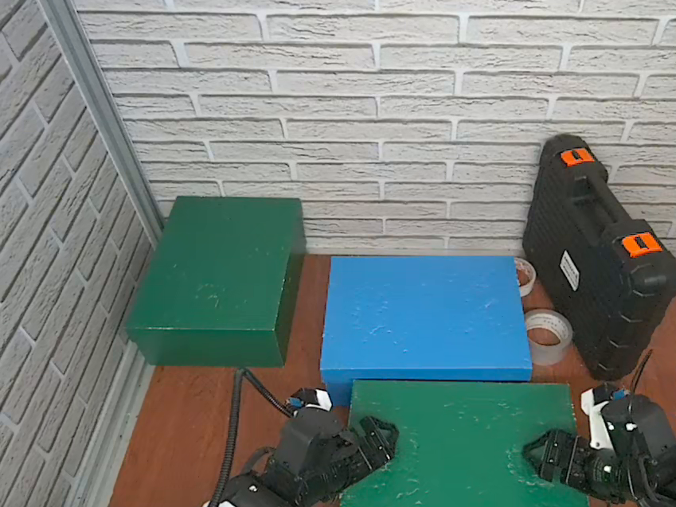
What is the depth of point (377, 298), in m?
1.002
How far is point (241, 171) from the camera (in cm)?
112.3
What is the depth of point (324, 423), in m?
0.674
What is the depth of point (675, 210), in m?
1.197
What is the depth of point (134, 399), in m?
1.031
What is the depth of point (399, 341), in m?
0.944
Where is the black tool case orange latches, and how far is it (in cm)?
(572, 215), 98.4 cm
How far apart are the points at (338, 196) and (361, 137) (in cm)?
14.6
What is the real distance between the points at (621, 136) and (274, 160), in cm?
65.3
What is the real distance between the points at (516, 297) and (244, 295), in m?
0.478
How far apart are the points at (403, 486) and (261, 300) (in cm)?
41.4
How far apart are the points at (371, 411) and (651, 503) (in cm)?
40.9
